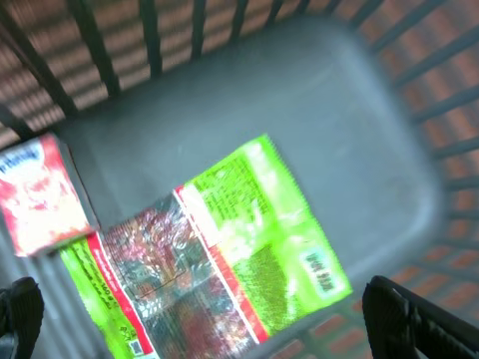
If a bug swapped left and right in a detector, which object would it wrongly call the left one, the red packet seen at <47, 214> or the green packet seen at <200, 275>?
The green packet.
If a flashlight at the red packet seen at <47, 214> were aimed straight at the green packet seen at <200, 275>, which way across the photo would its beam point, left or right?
Right.
